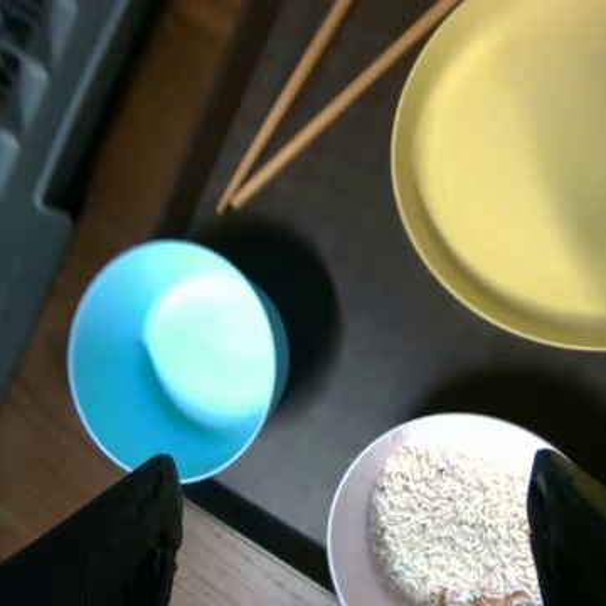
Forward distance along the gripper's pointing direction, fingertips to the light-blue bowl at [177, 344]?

I'd say 20.8 centimetres.

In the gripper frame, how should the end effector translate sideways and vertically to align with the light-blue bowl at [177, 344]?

Shift 9.9 centimetres left and 8.5 centimetres down.

